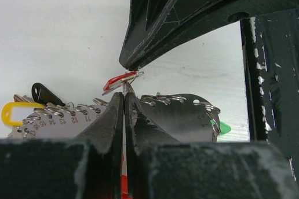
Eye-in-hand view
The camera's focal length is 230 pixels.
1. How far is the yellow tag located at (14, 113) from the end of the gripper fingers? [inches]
5.0 inches.
